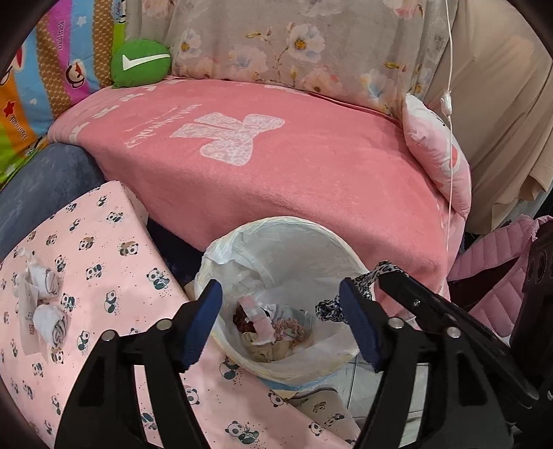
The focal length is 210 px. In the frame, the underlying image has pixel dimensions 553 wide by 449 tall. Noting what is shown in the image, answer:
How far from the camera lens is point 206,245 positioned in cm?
46.5

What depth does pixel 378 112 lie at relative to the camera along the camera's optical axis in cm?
73.6

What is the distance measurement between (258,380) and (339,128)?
625 mm

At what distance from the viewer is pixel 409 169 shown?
49.9cm

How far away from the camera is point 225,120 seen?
489mm

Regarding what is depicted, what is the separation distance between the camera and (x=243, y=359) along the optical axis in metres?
0.199

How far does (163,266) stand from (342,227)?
0.288 metres

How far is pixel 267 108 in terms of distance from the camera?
581mm

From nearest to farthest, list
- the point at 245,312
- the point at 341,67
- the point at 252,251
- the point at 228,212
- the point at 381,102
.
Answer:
the point at 252,251
the point at 228,212
the point at 245,312
the point at 341,67
the point at 381,102

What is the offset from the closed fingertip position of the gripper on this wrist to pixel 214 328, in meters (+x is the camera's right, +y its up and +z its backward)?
(-0.076, -0.081, -0.082)

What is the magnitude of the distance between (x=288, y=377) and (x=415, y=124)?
2.118 ft

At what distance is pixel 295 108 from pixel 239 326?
646 millimetres

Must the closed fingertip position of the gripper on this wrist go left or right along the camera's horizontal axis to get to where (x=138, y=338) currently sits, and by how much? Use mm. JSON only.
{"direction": "left", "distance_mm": 63}

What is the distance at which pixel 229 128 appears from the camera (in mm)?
461

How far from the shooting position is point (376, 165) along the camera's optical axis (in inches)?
18.34

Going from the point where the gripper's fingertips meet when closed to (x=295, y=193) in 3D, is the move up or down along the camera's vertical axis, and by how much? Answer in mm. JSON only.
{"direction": "up", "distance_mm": 89}

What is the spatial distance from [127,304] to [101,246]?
0.122m

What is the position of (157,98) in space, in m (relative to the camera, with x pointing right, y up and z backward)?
(-0.453, 0.469, -0.577)

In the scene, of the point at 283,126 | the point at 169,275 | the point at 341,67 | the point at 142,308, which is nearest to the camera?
the point at 142,308

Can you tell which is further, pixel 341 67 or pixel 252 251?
pixel 341 67

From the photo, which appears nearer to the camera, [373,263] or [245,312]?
[373,263]

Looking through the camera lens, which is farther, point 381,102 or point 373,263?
point 381,102

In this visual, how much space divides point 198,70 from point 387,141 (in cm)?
93.8

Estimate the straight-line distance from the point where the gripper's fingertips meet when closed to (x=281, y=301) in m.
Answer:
0.355

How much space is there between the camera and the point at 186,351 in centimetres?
7.0

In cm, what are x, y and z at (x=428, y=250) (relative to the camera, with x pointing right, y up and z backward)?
(28.3, -4.6, -33.8)

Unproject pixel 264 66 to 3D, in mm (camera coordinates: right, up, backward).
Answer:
(-73, 689, -726)
